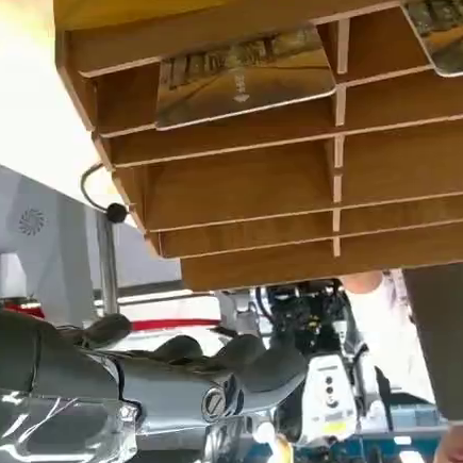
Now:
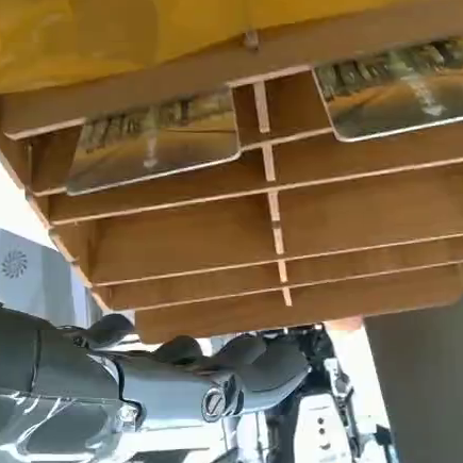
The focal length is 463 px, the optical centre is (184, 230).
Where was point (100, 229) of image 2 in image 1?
[152, 176]
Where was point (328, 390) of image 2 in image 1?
[337, 351]
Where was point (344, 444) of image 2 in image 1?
[350, 403]
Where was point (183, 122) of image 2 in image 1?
[269, 59]
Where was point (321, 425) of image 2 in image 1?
[330, 384]
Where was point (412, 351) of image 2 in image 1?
[454, 304]
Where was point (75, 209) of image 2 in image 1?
[135, 153]
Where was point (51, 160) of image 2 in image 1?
[120, 101]
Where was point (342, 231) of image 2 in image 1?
[400, 180]
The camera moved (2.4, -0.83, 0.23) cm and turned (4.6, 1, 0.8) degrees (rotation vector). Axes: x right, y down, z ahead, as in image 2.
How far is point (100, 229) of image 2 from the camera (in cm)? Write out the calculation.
Same point in image 1: (152, 176)
Lens distortion: small
Corrected for the turn = (152, 176) rotated by (-4.6, -1, -0.8) degrees = (144, 214)
Shift in x = 144 − 100 = 44 px
Pixels from centre = 144 − 184 = -40 px
Depth = (focal length × move right − pixels from centre × move ahead) ÷ shift = (463 × 2.4 − (-40) × 0.23) ÷ 44 = (1111.2 − (-9.2)) ÷ 44 = 1120.4 ÷ 44 = 25.5 cm
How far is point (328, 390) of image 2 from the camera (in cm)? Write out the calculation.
Same point in image 1: (337, 351)
Lens distortion: small
Corrected for the turn = (337, 351) rotated by (-4.6, -1, -0.8) degrees = (334, 389)
Shift in x = 334 − 328 = 6 px, too small to triangulate
Depth ≈ 201.8 cm
